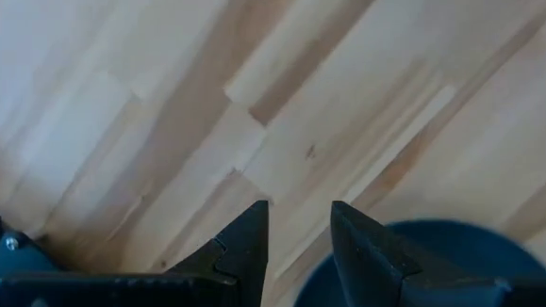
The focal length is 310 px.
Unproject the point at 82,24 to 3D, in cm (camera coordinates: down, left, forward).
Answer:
(-10.2, 15.1, 24.4)

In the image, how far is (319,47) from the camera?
0.745 feet

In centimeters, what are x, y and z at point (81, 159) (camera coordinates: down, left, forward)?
(0.5, 16.2, 25.8)

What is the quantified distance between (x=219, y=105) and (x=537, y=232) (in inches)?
10.30

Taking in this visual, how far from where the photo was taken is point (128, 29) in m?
0.241

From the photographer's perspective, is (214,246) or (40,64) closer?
(214,246)

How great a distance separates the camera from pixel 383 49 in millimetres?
222

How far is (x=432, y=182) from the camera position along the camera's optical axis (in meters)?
0.230

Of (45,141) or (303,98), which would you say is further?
(45,141)

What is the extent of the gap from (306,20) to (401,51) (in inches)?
2.84

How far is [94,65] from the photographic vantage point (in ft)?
0.810

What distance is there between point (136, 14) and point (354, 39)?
0.549 feet

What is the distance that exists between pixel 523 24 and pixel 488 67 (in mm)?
35

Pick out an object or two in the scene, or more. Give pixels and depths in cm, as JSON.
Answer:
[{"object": "dark plate", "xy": [462, 249], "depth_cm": 21.5}]

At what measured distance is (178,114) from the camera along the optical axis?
24.4 centimetres

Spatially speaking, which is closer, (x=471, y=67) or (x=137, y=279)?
(x=137, y=279)

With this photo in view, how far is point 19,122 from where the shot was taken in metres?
0.260

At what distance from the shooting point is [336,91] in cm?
22.9
